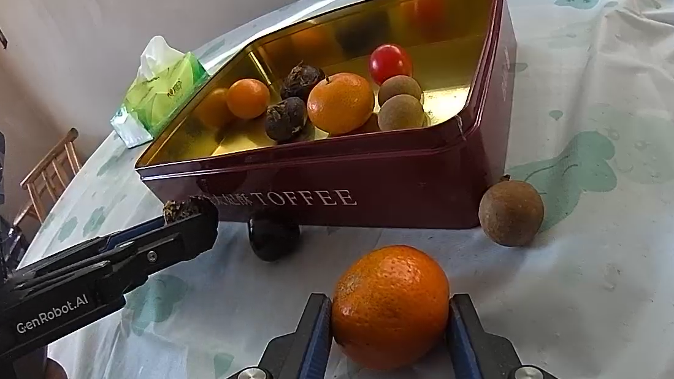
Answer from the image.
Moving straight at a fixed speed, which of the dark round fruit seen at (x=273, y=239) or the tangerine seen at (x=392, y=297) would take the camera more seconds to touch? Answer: The dark round fruit.
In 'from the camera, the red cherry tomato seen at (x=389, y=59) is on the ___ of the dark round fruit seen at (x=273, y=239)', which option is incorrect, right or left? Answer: Left.
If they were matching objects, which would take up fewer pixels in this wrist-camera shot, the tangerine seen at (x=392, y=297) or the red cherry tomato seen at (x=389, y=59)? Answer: The red cherry tomato.
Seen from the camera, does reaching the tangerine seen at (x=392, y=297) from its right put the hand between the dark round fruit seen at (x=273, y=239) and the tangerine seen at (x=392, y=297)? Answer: No.
